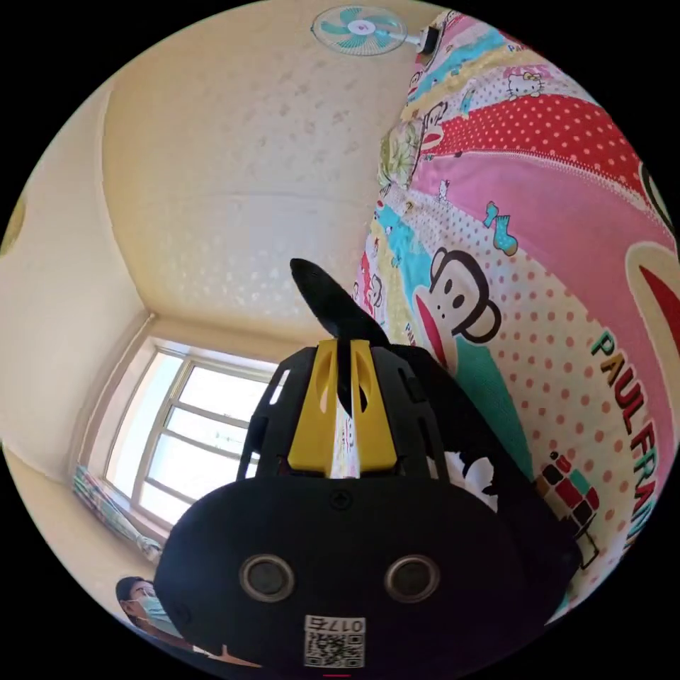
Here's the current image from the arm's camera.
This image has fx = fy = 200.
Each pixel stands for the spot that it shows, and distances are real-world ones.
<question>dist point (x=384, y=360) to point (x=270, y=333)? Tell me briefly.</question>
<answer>Straight-line distance, point (x=384, y=360) to point (x=270, y=333): 1768mm.</answer>
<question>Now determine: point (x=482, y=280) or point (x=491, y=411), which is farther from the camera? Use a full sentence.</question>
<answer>In this photo, of point (x=482, y=280) and point (x=491, y=411), the more distant one is point (x=482, y=280).</answer>
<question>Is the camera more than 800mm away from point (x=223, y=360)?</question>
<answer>Yep.</answer>
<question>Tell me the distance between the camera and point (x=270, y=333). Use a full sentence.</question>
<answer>In camera coordinates, point (x=270, y=333) has a depth of 1740mm.</answer>
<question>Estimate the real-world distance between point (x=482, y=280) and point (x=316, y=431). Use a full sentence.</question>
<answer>The estimated distance from point (x=316, y=431) to point (x=482, y=280) is 245mm.</answer>
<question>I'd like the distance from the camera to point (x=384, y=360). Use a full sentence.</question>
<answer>Point (x=384, y=360) lies at roughly 99mm from the camera.</answer>
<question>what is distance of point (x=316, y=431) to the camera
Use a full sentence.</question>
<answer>The camera sees point (x=316, y=431) at a depth of 70mm.</answer>
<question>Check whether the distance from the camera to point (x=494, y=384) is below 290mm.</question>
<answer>Yep.</answer>
